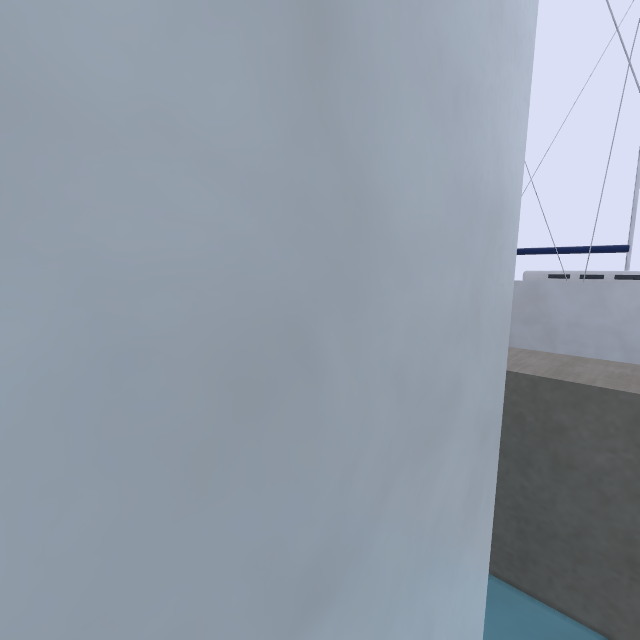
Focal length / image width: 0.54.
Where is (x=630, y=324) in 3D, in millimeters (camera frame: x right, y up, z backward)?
(4601, -67, -5338)

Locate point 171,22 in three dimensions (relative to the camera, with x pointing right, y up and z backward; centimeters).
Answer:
(-9.0, 18.1, -21.9)

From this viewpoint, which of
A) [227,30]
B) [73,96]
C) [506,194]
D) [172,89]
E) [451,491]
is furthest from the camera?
[506,194]

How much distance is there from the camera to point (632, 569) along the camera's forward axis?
2.452 m

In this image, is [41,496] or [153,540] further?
[153,540]

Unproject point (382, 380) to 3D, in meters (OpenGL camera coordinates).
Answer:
(0.076, -0.073, -0.435)

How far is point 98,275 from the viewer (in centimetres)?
20.4

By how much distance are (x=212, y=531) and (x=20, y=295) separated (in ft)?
0.692

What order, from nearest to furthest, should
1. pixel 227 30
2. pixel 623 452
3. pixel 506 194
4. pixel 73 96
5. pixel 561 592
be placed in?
1. pixel 73 96
2. pixel 227 30
3. pixel 506 194
4. pixel 623 452
5. pixel 561 592

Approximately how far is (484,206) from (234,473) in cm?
58.1

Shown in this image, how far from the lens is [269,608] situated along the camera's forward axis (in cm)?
33.1

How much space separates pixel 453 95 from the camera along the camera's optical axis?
49.8 centimetres

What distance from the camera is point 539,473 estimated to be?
2800 millimetres

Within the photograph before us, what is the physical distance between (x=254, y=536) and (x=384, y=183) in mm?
371

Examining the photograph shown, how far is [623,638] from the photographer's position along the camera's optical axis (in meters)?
2.510

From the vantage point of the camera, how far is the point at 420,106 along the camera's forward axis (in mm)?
438

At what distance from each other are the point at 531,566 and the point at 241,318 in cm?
370.9

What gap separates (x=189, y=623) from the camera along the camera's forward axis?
0.270m

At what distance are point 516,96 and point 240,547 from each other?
33.46 inches

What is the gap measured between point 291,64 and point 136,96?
13.8cm

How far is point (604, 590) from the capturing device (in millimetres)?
2566

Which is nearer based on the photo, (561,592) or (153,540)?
(153,540)

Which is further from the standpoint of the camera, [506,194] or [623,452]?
[623,452]
